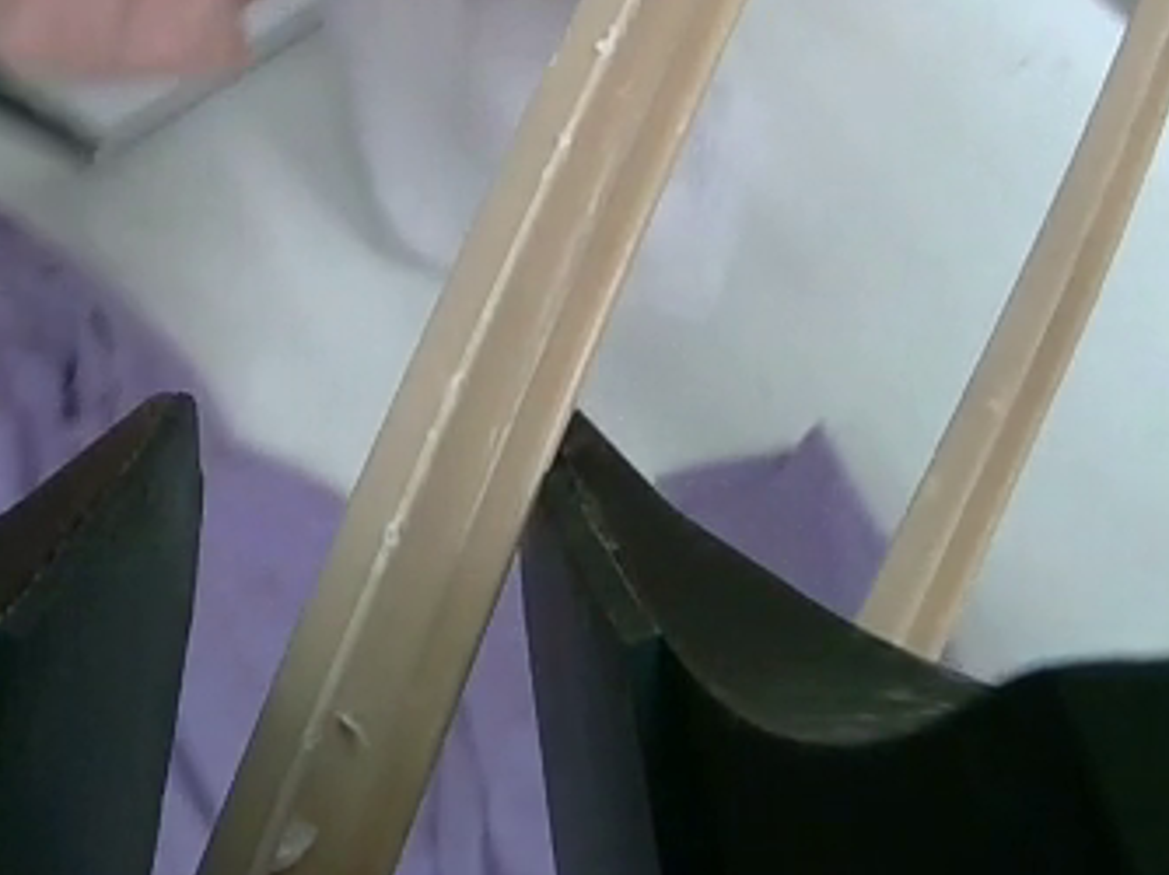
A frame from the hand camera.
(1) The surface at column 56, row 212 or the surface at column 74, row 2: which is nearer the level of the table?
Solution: the surface at column 56, row 212
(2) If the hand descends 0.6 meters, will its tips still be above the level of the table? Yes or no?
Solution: no
